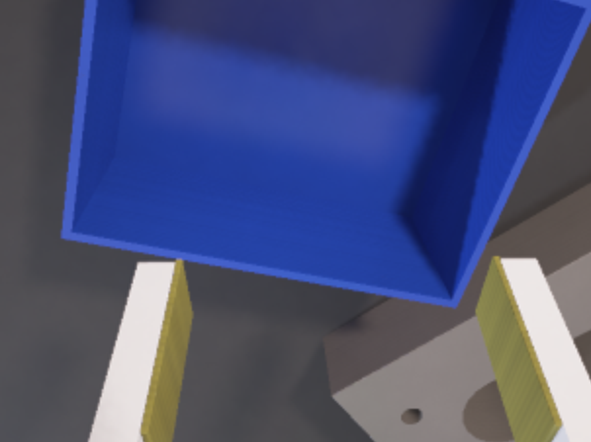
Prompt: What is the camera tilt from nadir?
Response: 30°

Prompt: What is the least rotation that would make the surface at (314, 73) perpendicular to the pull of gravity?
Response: 0°

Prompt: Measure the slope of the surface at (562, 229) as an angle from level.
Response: 90°

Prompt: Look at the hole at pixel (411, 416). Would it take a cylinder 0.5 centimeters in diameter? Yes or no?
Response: yes

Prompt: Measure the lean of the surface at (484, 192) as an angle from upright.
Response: 0°

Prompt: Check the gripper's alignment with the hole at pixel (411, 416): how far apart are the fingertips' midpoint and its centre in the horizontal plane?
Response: 13.4 centimeters

